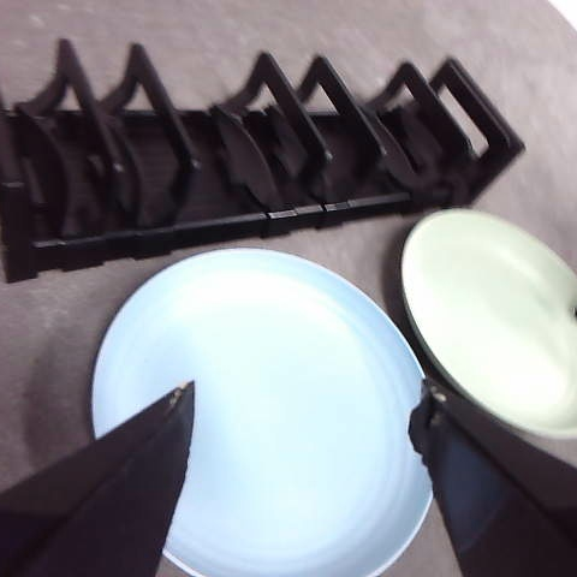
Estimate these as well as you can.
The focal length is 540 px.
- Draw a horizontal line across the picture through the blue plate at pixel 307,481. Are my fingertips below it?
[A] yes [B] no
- [B]
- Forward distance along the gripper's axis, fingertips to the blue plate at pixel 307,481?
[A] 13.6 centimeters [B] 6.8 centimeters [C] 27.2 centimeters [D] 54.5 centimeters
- [A]
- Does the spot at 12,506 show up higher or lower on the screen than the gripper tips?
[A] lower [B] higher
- [A]
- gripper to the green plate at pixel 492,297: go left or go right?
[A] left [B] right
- [B]
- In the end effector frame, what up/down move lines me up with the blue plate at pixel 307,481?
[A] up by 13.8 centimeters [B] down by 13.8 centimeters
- [B]
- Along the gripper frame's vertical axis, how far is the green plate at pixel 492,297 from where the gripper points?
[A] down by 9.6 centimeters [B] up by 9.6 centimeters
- [A]
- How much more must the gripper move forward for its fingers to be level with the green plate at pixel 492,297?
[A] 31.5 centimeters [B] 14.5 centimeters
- [A]
